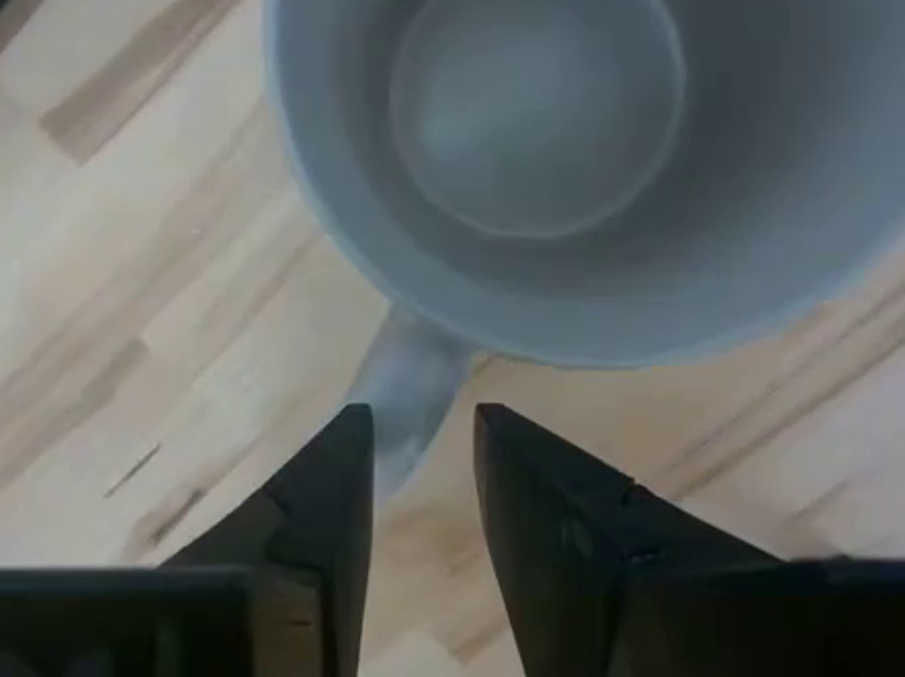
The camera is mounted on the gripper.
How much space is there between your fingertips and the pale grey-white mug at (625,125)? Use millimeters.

Around 117 mm.

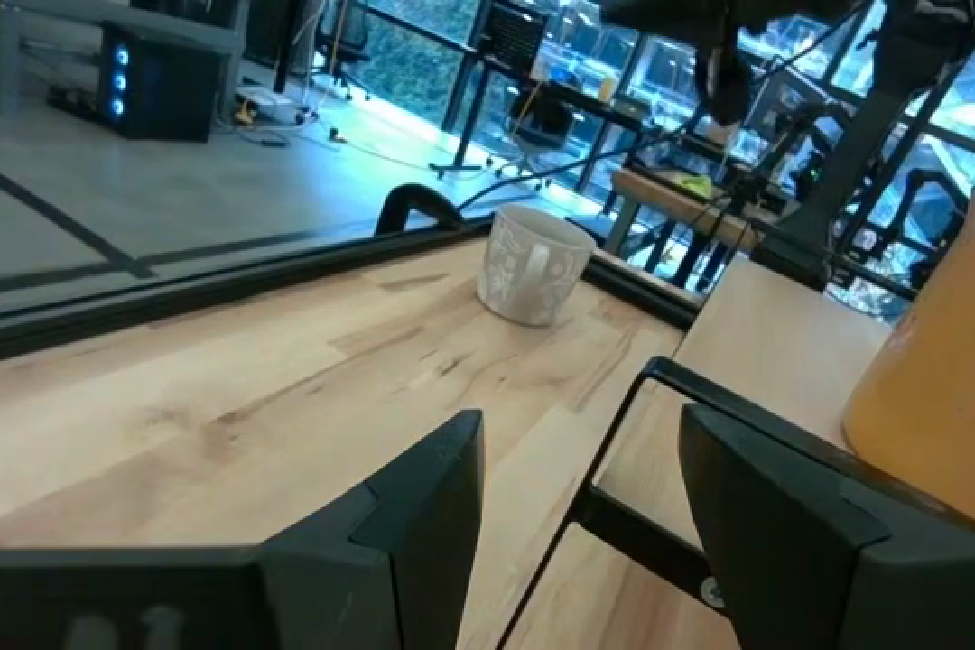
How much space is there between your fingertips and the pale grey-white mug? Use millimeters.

Around 432 mm.

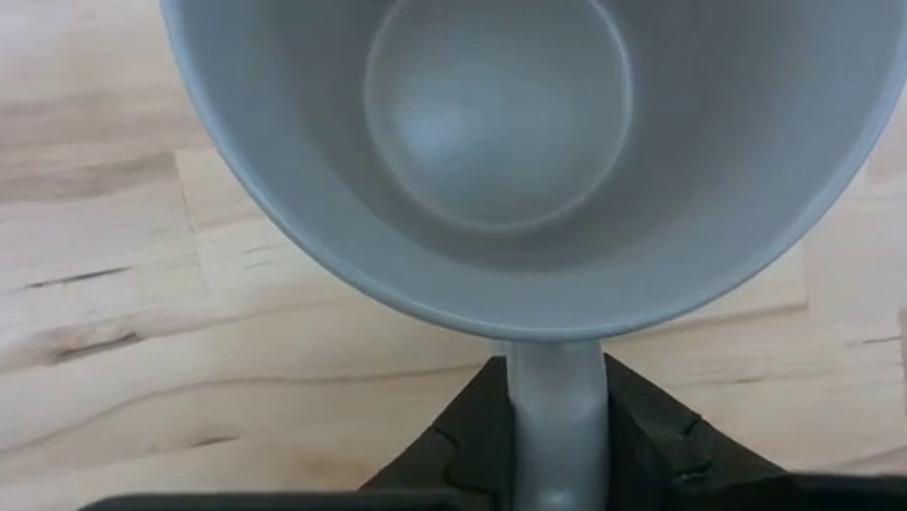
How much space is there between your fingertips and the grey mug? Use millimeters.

Around 68 mm.

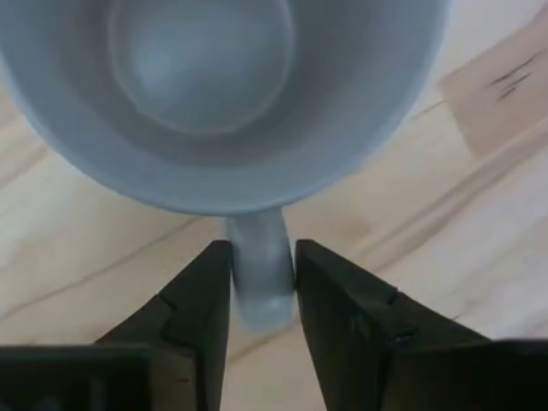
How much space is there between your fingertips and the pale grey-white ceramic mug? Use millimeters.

Around 81 mm.

